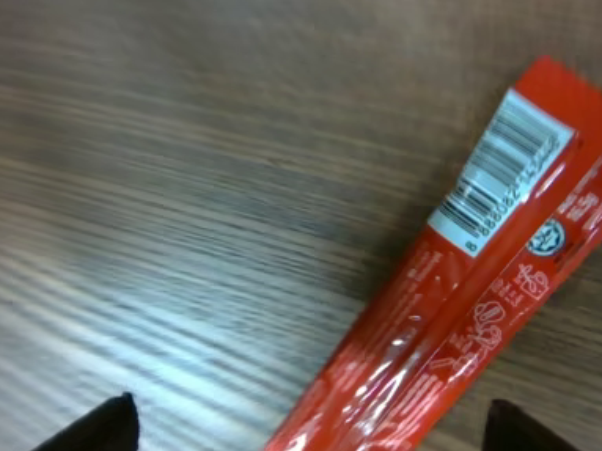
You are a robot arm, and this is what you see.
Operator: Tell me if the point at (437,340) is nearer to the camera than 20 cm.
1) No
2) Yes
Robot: 2
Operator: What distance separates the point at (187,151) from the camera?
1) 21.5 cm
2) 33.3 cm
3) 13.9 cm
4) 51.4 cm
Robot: 3
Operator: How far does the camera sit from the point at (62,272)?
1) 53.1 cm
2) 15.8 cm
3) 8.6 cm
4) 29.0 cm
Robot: 2
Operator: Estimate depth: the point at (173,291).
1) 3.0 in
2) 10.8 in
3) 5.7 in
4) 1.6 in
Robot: 3
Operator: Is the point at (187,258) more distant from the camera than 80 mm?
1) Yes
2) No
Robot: 1
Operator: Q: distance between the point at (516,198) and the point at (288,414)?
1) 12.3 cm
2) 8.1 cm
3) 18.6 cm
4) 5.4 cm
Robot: 2
